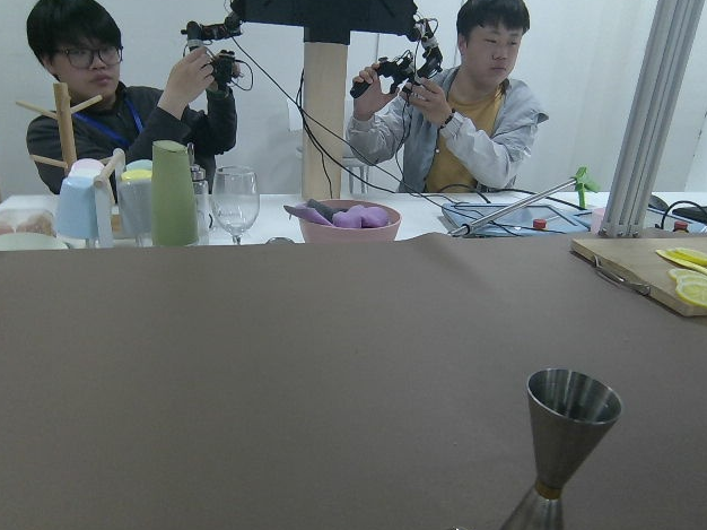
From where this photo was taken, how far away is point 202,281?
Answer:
65.0 centimeters
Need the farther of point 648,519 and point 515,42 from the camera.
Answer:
Point 515,42
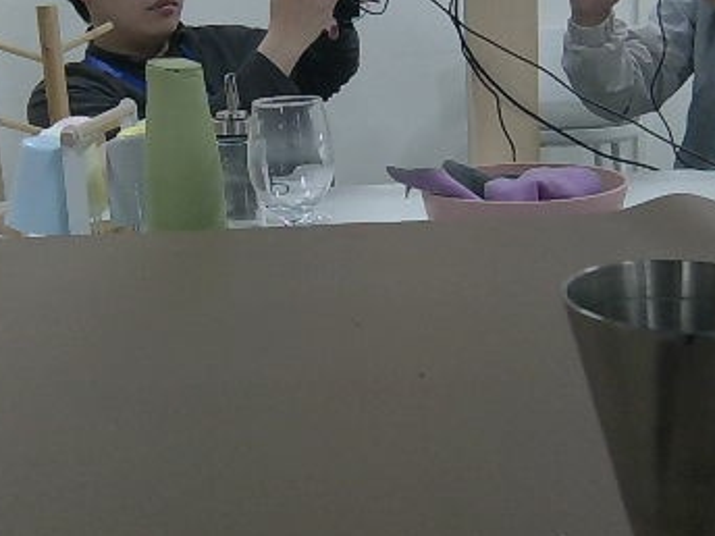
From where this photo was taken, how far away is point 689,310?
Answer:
21.4 centimeters
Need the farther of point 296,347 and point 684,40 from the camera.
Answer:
Point 684,40
